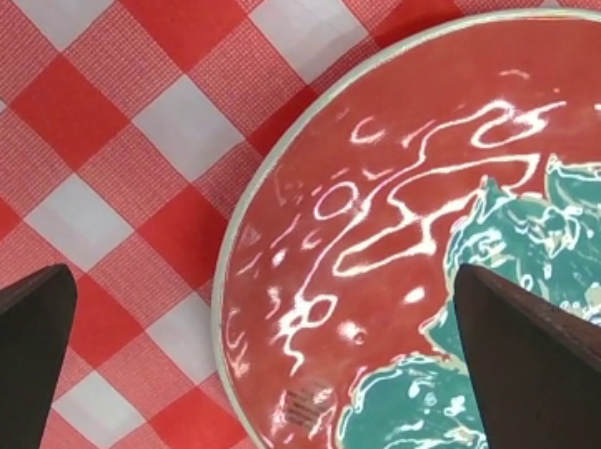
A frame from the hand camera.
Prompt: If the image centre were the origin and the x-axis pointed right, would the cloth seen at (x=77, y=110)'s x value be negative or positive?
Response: negative

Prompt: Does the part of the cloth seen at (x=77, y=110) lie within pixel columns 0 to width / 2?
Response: yes

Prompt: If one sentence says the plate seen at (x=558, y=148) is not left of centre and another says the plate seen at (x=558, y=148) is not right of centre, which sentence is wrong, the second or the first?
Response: the second

